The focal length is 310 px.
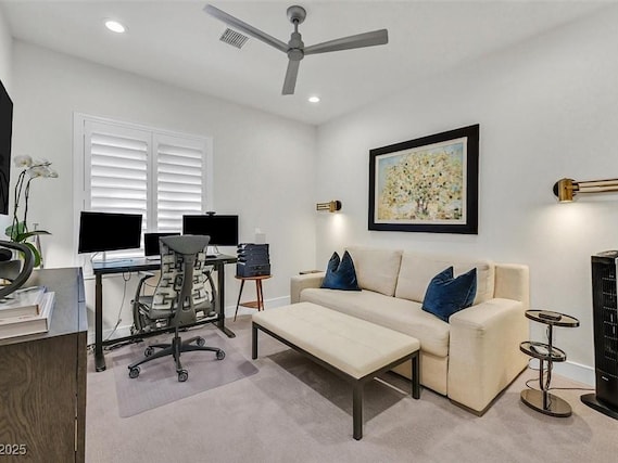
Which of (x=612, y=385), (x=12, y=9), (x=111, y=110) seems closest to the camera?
(x=612, y=385)

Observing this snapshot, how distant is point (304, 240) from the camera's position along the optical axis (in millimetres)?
4755

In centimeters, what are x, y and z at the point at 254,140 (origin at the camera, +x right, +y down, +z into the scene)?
(-73, -123, 421)

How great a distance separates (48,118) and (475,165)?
3987 millimetres

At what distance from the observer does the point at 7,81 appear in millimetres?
2526

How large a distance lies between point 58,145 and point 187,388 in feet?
8.21

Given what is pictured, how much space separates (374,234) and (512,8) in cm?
247

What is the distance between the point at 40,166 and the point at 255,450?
95.0 inches

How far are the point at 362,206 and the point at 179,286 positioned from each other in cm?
249

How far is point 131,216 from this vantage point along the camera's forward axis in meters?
3.10

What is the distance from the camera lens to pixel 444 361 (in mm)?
2171

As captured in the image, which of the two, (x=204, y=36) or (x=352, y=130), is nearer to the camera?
(x=204, y=36)

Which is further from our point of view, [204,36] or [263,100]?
[263,100]

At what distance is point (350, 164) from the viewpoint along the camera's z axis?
4274 millimetres

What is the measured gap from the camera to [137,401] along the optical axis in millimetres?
2158

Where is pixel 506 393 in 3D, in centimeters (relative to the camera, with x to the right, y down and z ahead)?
(144, 118, 224)

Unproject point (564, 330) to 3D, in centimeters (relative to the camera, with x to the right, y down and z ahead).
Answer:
(205, 79, 247)

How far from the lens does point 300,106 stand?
4.13 metres

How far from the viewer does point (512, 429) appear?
6.06ft

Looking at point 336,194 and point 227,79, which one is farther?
point 336,194

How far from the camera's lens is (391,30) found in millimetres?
2530

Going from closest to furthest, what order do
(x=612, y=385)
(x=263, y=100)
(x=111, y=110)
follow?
(x=612, y=385)
(x=111, y=110)
(x=263, y=100)

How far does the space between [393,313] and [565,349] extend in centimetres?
139
